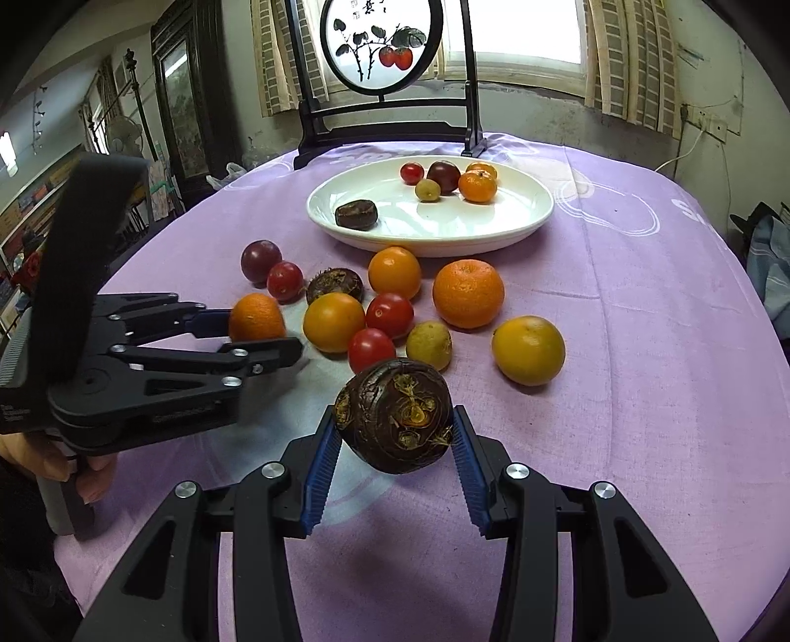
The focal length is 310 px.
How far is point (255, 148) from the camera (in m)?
1.312
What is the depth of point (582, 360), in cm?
16.6
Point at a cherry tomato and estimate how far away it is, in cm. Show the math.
Location: (371, 346)
Edges: (348, 356), (390, 338)
Size in pixels = √((390 - 348)² + (356 - 338)²) = 46 px
Real size ≈ 2.4 cm
Depth = focal length × real size / size in pixels = 310 × 2.4 / 46 = 16.2 cm
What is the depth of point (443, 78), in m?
0.791
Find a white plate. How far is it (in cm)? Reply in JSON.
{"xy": [454, 226], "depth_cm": 27.5}
